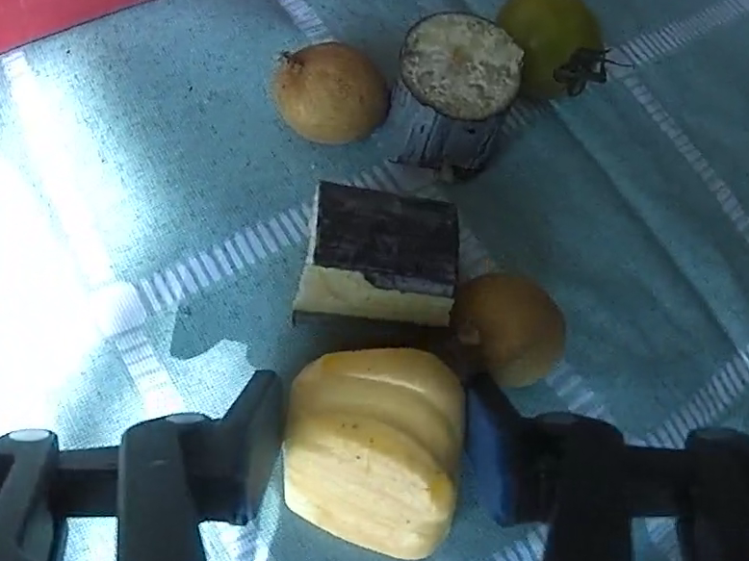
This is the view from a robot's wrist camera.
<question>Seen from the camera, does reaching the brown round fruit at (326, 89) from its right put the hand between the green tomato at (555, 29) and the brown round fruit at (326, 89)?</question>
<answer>yes</answer>
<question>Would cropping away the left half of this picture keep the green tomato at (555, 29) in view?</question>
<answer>yes</answer>
